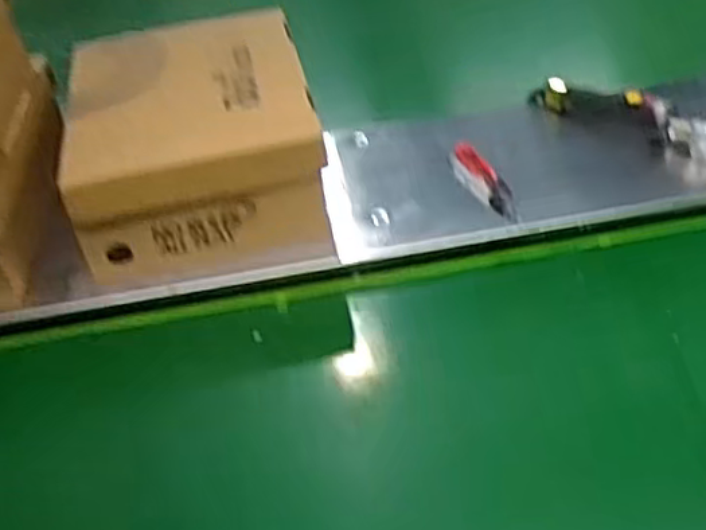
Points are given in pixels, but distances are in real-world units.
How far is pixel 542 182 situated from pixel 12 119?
1.807ft

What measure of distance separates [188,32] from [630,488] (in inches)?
25.60

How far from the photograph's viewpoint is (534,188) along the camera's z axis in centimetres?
93.2

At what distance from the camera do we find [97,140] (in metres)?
0.80

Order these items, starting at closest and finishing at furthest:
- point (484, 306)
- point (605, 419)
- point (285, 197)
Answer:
point (605, 419) → point (484, 306) → point (285, 197)

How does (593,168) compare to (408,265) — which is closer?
(408,265)

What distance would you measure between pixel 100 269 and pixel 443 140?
1.331 feet

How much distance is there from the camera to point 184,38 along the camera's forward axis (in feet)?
3.02

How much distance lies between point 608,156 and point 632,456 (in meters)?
0.42

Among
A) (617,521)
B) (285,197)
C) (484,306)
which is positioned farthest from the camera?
(285,197)

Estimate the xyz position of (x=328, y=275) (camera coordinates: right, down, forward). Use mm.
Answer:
(-24, 10, 846)

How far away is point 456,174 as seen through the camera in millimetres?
908

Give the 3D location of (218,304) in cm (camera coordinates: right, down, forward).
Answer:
(-13.3, 4.0, 84.5)

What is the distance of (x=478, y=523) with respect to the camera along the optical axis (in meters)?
0.59

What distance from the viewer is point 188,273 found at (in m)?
0.84

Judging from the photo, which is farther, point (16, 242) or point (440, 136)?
point (440, 136)

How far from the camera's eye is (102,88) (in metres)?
0.86

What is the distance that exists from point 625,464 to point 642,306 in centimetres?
18.6

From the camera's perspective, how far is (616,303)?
2.451 feet

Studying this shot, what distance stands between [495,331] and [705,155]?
1.113 feet

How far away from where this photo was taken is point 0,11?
0.85 metres

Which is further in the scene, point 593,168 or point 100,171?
point 593,168

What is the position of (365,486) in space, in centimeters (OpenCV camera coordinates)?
(0.9, 16.3, 61.3)
